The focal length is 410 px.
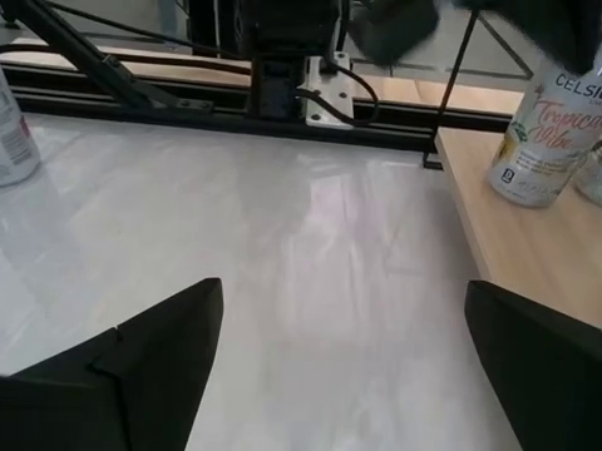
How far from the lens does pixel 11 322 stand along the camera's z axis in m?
0.260

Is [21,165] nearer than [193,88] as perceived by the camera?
Yes

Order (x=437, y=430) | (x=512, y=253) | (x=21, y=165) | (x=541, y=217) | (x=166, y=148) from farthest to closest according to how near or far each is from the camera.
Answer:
(x=166, y=148)
(x=21, y=165)
(x=541, y=217)
(x=512, y=253)
(x=437, y=430)

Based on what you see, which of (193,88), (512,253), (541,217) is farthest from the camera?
(193,88)

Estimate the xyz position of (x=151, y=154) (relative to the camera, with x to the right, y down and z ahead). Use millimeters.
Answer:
(-143, -68, 389)

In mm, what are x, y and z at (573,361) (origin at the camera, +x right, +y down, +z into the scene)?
(46, 23, 67)

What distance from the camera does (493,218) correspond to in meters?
0.306

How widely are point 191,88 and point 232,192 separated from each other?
0.511 ft

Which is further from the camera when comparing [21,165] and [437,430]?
[21,165]

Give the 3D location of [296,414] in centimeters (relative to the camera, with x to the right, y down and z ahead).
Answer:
(-0.2, 11.0, 23.5)

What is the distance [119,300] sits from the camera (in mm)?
278

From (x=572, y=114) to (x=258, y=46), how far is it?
10.30 inches

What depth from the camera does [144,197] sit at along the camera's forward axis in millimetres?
350

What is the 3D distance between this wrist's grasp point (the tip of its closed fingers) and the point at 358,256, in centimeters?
22.0

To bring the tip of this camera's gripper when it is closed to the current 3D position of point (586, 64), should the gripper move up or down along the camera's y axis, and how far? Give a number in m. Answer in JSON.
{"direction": "up", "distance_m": 0.106}

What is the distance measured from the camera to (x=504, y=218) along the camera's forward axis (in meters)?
0.307

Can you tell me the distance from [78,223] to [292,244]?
171 mm

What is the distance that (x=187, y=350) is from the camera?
0.081 meters

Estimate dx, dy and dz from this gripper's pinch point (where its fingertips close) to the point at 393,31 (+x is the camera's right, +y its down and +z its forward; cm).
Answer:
(3.1, -11.1, 8.1)

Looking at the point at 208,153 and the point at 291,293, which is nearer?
the point at 291,293

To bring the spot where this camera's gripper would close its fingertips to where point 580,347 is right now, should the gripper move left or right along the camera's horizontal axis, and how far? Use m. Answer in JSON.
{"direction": "right", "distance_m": 0.034}

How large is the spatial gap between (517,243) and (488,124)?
22.1cm

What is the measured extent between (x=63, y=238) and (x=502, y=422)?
0.331 m

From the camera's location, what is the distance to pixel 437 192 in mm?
392

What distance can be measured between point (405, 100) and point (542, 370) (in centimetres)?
46.5

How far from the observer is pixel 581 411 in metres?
0.066

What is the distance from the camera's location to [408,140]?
1.404 ft
